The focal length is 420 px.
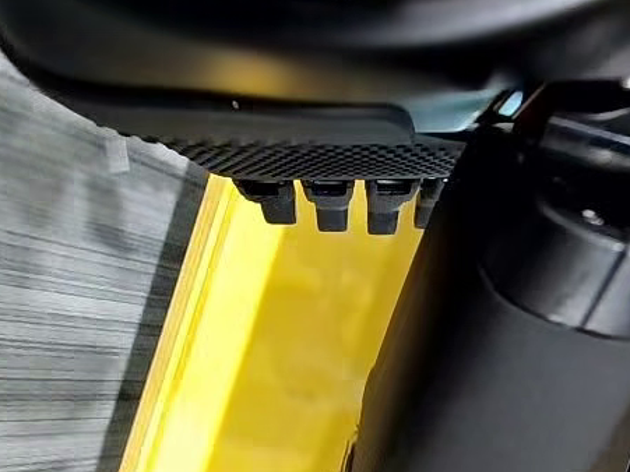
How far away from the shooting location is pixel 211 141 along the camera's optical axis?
76mm

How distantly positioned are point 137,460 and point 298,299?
0.275 m

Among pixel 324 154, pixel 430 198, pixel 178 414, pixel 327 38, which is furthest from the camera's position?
pixel 178 414

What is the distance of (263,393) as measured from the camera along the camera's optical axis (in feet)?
2.026

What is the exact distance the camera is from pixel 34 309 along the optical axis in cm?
59.1

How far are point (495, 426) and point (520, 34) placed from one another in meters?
0.055

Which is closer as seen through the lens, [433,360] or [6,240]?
[433,360]

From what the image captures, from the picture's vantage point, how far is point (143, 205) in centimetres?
64.6

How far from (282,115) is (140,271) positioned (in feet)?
2.154

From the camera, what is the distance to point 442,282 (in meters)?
0.062

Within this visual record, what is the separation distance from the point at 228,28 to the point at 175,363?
52.7cm

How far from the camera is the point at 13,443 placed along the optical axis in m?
0.605

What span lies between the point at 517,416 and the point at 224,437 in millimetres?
610

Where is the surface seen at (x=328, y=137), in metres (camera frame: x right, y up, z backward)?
(0.002, 0.015, -0.068)

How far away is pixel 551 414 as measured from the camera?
0.193 ft

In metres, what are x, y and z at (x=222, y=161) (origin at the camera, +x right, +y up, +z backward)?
(-0.021, 0.017, -0.101)

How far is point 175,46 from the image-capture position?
53mm

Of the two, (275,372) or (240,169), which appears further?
(275,372)

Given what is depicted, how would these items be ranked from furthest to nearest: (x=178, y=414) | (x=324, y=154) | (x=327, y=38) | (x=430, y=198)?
(x=178, y=414) > (x=430, y=198) > (x=324, y=154) > (x=327, y=38)

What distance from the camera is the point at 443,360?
0.205 ft

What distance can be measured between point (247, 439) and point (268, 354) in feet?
0.442

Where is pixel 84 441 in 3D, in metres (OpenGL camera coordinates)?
(-0.347, -0.314, -0.666)

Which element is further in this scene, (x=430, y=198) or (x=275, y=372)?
(x=275, y=372)
